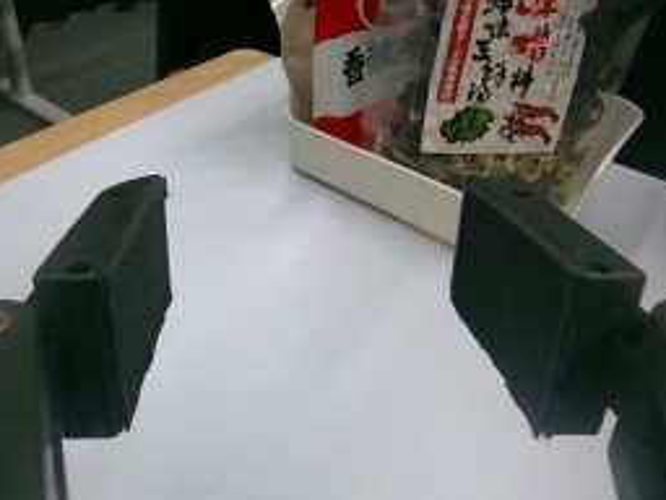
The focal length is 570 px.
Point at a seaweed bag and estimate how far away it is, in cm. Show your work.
Position in the image: (495, 71)
Edges: (375, 26), (619, 69)
Apparent size = sqrt((619 - 375)^2 + (69 - 26)^2) = 248 px
Physical size ≈ 16.0 cm
Distance = focal length * physical size / apparent size = 570 * 16.0 / 248 = 36.8 cm
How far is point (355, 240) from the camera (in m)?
0.410
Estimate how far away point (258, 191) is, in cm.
44.8
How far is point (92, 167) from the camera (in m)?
0.454
